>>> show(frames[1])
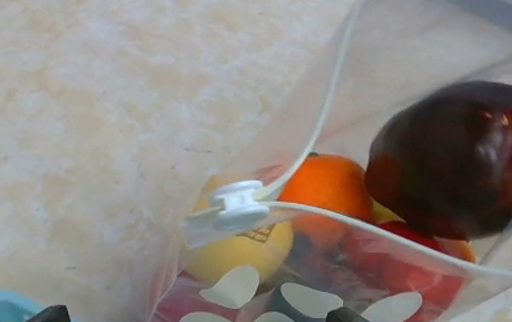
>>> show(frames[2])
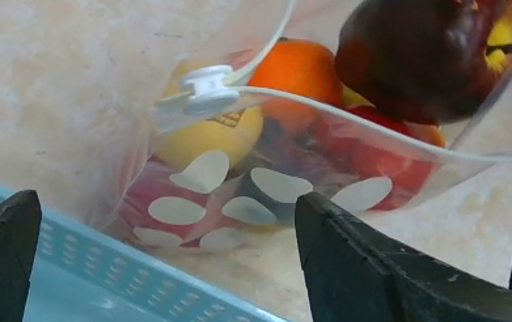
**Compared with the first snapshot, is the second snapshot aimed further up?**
no

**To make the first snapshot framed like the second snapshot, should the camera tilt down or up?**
down

